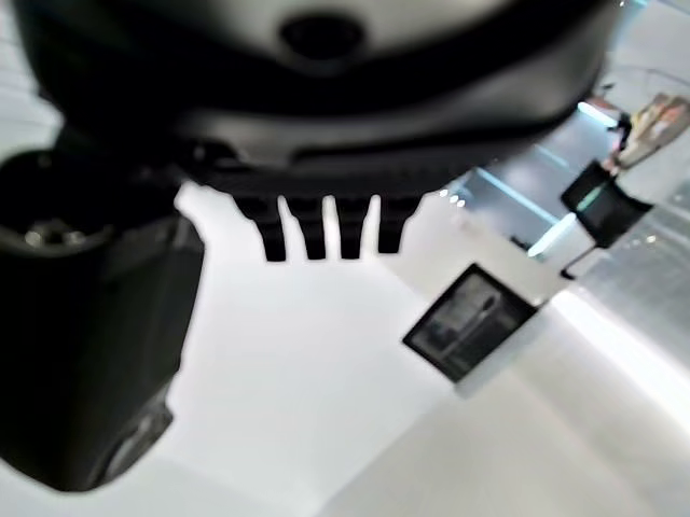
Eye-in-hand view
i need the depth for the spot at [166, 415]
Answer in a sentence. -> From the lens, the spot at [166, 415] is about 92 millimetres away.
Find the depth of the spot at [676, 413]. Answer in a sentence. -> Looking through the camera, the spot at [676, 413] is about 169 millimetres away.
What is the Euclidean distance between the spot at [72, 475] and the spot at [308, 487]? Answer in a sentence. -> The vector from the spot at [72, 475] to the spot at [308, 487] has a length of 931 millimetres.
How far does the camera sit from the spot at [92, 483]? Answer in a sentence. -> The distance between the lens and the spot at [92, 483] is 73 millimetres.
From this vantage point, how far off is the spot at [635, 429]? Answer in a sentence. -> From the lens, the spot at [635, 429] is about 190 millimetres away.
